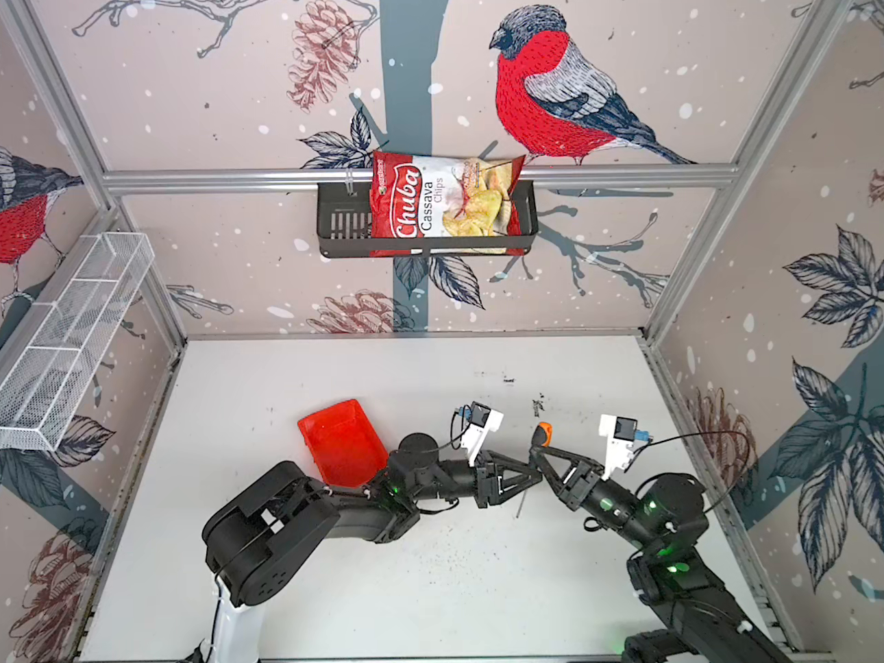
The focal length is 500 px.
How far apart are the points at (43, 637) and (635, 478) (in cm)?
108.1
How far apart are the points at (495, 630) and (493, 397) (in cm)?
47.7
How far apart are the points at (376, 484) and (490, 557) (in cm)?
28.7
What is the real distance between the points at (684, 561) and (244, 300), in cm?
101.0
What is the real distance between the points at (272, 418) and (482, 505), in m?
0.55
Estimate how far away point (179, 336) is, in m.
1.25
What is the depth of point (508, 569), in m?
0.87
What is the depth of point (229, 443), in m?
1.04
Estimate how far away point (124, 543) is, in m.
0.91
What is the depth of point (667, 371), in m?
1.22
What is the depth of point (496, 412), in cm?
74.2
